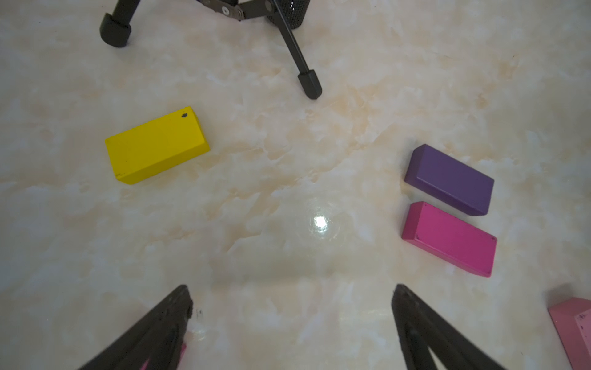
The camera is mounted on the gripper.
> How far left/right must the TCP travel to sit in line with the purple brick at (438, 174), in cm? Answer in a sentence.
The lateral move that lines the hand up with the purple brick at (438, 174) is 10.8 centimetres to the right.
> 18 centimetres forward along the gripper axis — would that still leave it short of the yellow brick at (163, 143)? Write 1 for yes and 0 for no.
0
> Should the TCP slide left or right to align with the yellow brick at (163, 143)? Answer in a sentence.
To grasp the yellow brick at (163, 143), the jaws have to slide left.
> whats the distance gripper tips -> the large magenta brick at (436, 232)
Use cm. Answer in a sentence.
The large magenta brick at (436, 232) sits 11.4 centimetres from the gripper's fingertips.
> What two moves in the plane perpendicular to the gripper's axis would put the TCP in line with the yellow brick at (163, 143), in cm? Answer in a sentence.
Move the gripper 8.8 centimetres to the left and 4.5 centimetres up.
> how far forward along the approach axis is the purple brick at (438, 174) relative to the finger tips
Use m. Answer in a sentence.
Along where the gripper points, the separation between its tips and the purple brick at (438, 174) is 0.077 metres.
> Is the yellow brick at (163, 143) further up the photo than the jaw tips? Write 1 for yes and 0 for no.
1.
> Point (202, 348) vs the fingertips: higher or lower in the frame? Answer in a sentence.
Point (202, 348) is lower in the frame.
